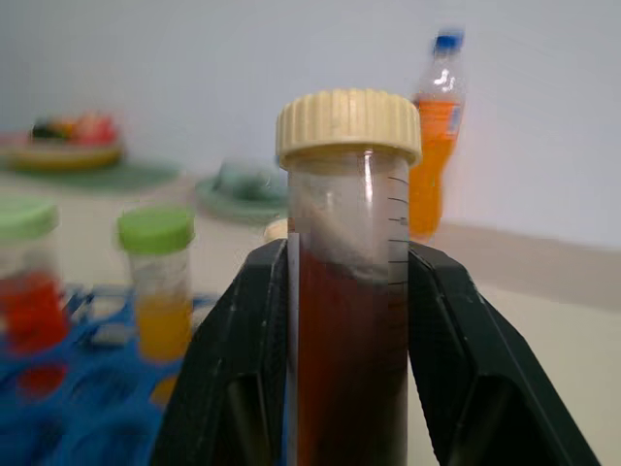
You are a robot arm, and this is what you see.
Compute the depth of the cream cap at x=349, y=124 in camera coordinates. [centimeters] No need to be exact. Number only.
7
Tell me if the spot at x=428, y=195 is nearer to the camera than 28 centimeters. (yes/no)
no
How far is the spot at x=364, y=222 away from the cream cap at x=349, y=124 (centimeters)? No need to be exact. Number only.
2
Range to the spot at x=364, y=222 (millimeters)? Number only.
76
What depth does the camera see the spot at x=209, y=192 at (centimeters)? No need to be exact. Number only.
57
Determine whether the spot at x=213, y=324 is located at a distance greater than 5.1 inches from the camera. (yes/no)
no
